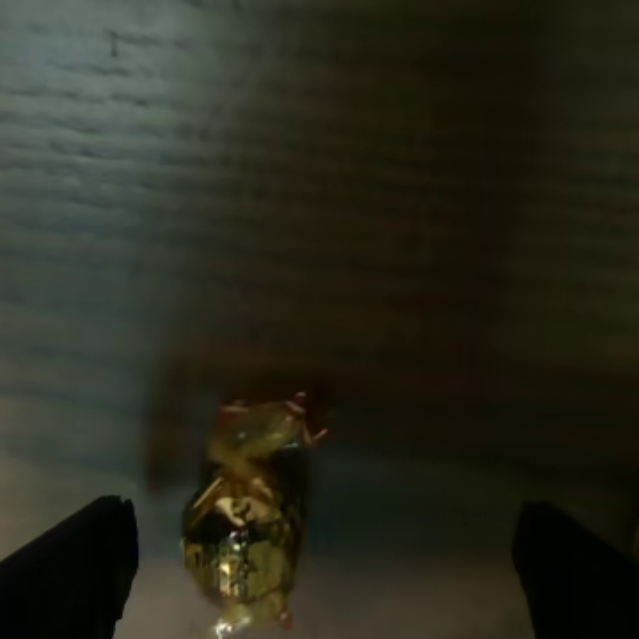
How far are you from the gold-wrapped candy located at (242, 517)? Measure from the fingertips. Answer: 0.016 m in a straight line.
